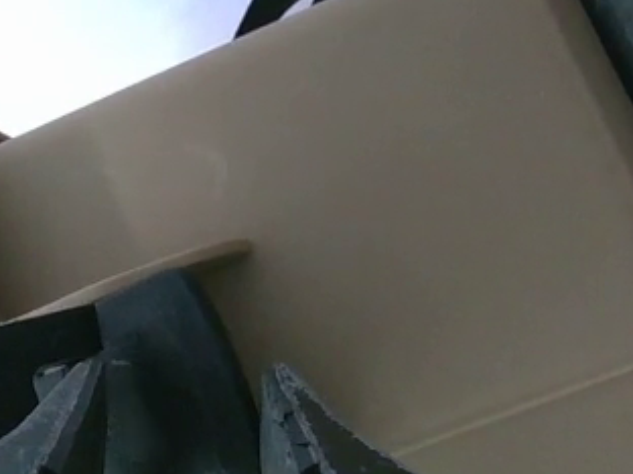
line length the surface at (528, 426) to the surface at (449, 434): 16 mm.
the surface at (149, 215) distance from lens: 187 mm.
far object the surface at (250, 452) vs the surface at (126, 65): The surface at (126, 65).
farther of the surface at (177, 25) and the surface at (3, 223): The surface at (177, 25).
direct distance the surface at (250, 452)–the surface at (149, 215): 71 mm.
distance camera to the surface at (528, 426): 176 mm.
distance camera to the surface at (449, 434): 176 mm.
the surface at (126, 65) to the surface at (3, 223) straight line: 439 mm.
